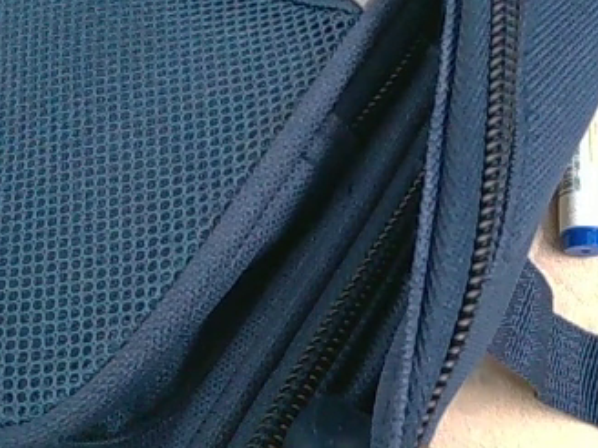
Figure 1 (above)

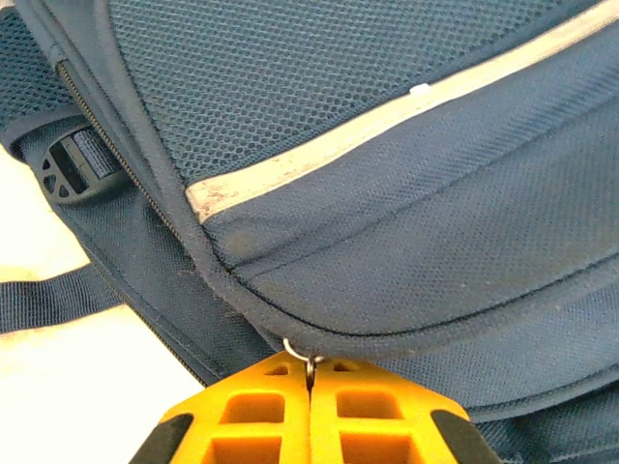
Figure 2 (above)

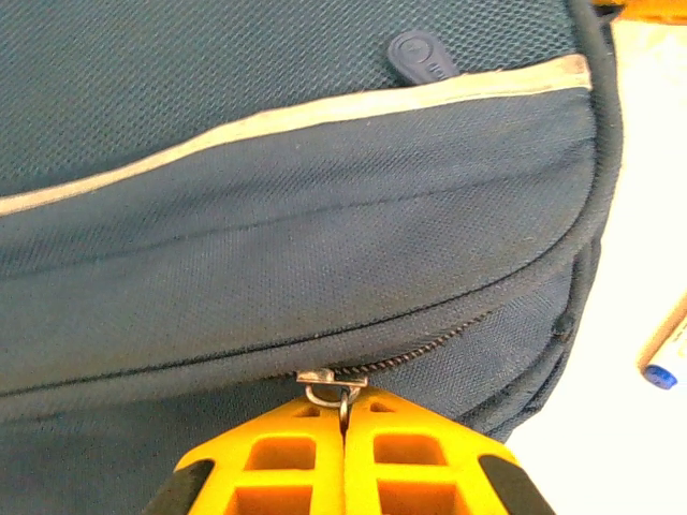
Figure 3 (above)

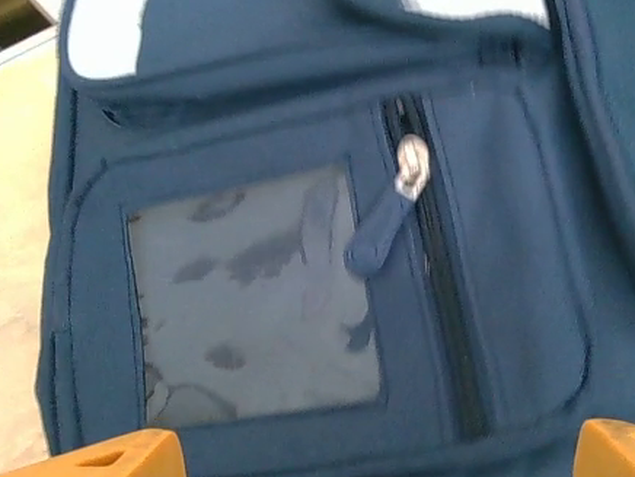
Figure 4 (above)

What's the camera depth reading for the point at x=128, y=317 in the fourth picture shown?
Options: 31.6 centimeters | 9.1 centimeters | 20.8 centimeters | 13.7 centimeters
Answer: 20.8 centimeters
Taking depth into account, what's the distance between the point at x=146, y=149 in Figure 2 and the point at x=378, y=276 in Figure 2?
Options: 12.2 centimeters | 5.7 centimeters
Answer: 5.7 centimeters
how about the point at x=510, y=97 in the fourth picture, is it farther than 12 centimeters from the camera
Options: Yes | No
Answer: Yes
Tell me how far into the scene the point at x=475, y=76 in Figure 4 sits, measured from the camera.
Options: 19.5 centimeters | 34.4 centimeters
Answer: 19.5 centimeters
